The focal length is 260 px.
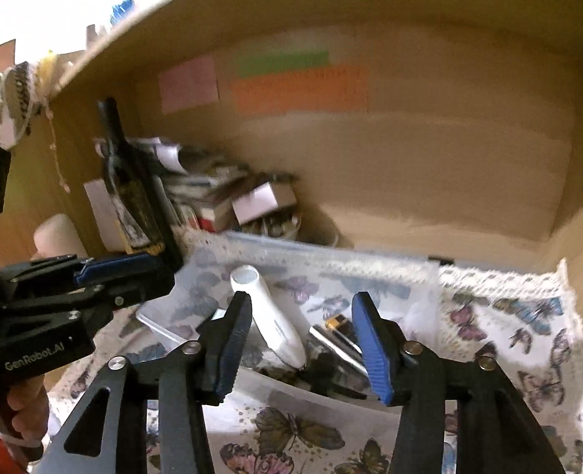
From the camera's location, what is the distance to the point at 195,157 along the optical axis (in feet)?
1.232

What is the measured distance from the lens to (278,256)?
1.168 ft

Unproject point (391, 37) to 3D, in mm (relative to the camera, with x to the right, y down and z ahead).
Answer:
(121, -248, 232)

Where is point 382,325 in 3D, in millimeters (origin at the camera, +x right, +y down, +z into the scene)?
(35, 34, 92)

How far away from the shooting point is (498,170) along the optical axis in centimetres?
25.9

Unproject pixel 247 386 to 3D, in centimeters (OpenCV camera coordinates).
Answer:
(-3.7, 12.2, 18.4)

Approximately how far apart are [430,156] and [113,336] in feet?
1.622

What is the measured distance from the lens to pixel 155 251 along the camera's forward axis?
0.352 m

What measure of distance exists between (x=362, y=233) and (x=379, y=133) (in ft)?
0.531

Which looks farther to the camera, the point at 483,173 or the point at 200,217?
the point at 200,217

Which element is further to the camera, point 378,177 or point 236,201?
point 236,201

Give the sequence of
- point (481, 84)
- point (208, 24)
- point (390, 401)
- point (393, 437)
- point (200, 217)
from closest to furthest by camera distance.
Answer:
point (390, 401), point (393, 437), point (481, 84), point (208, 24), point (200, 217)

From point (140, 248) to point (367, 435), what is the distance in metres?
0.372

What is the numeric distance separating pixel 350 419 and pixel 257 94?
1.396 ft

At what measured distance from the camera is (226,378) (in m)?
0.074

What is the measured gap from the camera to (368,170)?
1.143 ft

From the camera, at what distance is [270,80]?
0.329 m

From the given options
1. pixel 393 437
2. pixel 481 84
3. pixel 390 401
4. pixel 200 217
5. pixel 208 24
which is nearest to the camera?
pixel 390 401

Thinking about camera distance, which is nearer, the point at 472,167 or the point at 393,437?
the point at 393,437

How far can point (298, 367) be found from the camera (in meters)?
0.220

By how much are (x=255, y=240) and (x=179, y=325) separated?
0.146 meters

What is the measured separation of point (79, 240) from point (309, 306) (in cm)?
39.5

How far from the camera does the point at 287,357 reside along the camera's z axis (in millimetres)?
225
